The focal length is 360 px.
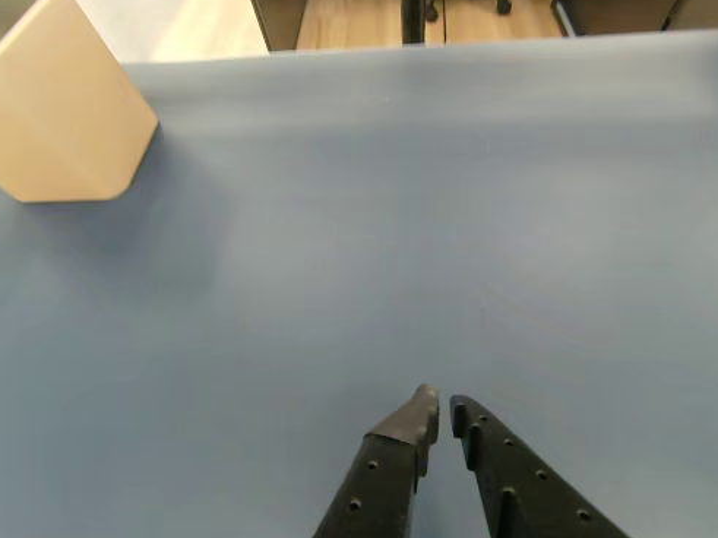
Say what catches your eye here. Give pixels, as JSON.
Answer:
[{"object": "box", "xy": [35, 104]}]

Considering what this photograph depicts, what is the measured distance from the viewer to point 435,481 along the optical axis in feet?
0.48

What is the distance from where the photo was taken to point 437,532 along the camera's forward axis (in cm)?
13.7

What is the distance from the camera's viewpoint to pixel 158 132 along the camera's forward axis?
29.7 centimetres

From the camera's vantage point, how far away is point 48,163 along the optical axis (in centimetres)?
23.8

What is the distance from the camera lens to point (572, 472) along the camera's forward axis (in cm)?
14.3

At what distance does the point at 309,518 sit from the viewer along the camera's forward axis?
0.15 metres
